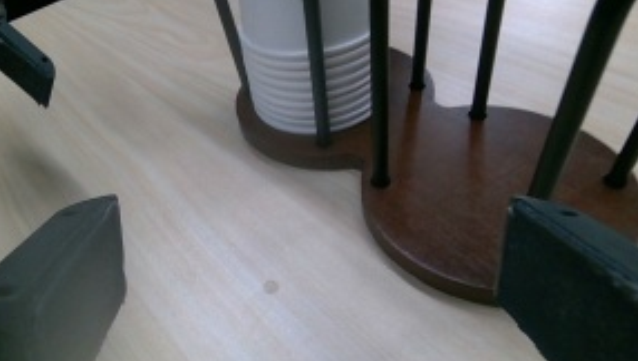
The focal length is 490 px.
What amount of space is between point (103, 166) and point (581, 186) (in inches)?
9.05

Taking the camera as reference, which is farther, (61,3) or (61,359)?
(61,3)

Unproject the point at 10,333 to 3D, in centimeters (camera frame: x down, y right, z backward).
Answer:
(2.0, -4.0, -5.9)

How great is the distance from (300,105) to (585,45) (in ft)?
0.447

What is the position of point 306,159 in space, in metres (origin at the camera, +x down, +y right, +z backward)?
(-0.010, -0.007, -0.236)

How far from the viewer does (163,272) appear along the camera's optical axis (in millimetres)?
202

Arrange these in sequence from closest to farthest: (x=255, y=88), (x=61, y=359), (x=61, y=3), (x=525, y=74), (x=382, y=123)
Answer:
(x=61, y=359)
(x=382, y=123)
(x=255, y=88)
(x=525, y=74)
(x=61, y=3)

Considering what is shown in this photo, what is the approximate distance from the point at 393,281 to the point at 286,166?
84 mm

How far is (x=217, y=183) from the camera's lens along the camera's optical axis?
0.788 feet

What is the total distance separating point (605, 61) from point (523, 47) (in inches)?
8.03

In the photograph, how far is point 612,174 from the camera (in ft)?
0.657

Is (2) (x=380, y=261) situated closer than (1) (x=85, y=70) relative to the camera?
Yes

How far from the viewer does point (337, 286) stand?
191 millimetres

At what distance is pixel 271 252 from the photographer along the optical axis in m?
0.206

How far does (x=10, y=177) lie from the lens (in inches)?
10.26

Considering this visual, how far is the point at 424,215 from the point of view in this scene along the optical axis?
20.0 centimetres

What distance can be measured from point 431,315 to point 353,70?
111mm

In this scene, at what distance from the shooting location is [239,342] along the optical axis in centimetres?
17.7

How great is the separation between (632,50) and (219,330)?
26.9 centimetres

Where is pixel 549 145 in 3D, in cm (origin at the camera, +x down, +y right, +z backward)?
(-0.9, 5.9, -13.3)

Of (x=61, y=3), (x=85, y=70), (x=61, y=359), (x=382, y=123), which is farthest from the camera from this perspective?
(x=61, y=3)

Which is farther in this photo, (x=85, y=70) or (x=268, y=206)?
(x=85, y=70)

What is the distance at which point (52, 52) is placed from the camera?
0.371 m
